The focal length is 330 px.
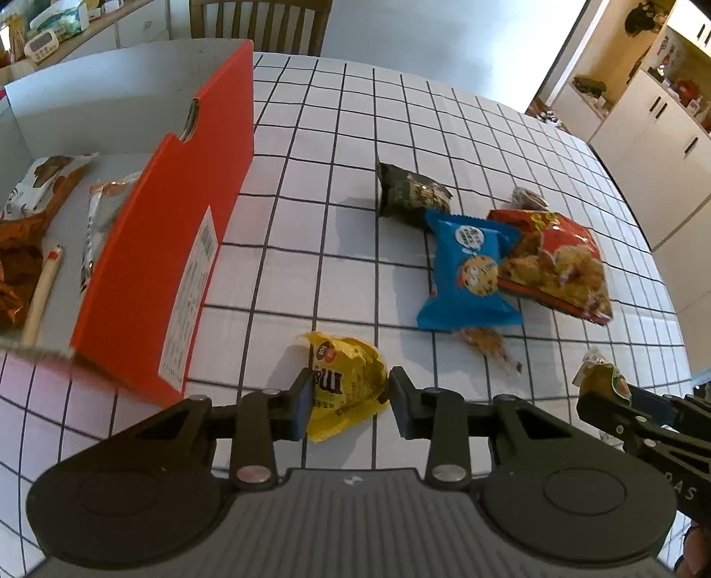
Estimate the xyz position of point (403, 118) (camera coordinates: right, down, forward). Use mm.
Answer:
(56, -190, 320)

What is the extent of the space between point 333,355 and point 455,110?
14.44 inches

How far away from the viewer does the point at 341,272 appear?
21.6 centimetres

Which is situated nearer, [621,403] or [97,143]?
[621,403]

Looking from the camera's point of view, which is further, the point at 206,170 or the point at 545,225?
the point at 545,225

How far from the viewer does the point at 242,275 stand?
20.2 cm

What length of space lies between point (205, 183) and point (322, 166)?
126mm

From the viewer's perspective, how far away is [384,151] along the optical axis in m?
0.285

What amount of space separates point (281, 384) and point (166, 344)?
6.8 cm

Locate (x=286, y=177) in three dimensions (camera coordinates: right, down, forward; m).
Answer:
(-0.052, -0.093, 0.248)

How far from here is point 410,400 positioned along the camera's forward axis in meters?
0.100

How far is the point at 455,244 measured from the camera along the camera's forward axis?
0.200m

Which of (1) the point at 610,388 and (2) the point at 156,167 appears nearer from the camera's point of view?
(2) the point at 156,167

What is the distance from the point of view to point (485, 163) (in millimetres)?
311

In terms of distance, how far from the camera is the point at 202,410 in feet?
0.269

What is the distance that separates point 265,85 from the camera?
0.312 metres

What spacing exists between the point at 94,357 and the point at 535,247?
237mm
